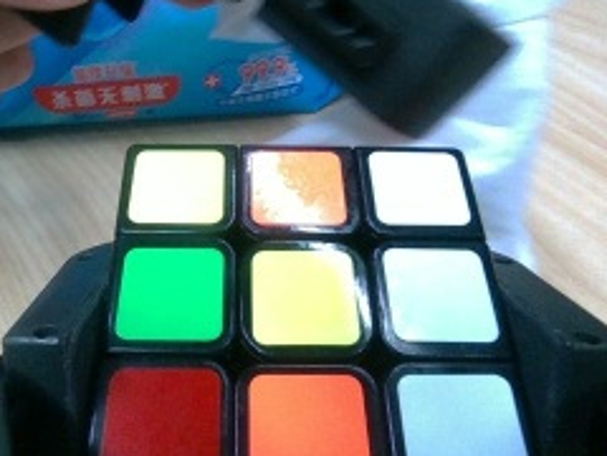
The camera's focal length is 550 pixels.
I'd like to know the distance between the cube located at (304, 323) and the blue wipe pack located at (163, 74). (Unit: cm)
17.2 centimeters
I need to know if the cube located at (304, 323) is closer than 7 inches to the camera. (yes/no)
yes
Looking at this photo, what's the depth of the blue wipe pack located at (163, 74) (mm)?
222 millimeters
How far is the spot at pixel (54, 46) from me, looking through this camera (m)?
0.208 meters
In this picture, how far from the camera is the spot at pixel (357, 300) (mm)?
82 millimeters
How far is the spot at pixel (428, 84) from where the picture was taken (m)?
0.095 meters
